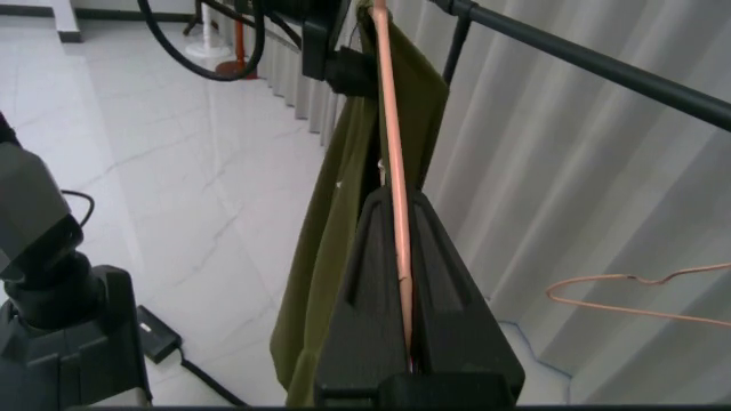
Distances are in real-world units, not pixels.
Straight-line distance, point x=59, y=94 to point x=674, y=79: three hundred ten centimetres.
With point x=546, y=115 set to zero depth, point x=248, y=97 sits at one hundred forty-nine centimetres.
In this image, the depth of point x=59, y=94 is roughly two hundred thirty-two centimetres.
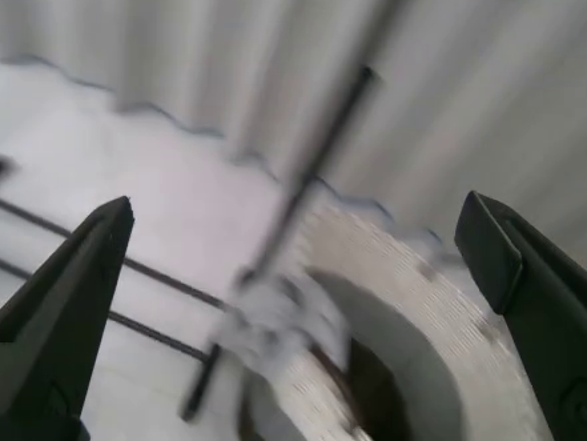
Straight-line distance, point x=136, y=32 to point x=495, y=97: ninety-nine centimetres.
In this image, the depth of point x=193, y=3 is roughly one hundred twelve centimetres.
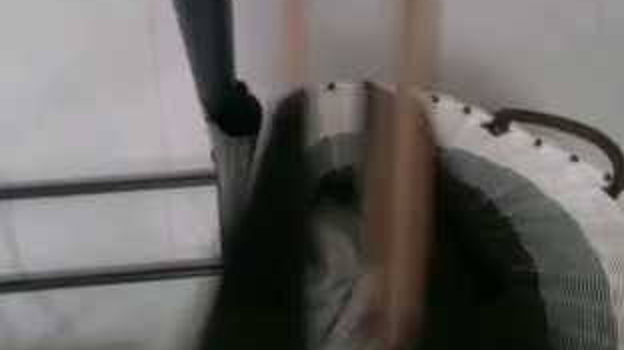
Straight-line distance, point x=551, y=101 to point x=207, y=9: one hundred ten centimetres.
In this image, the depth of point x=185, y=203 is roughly one hundred five centimetres.
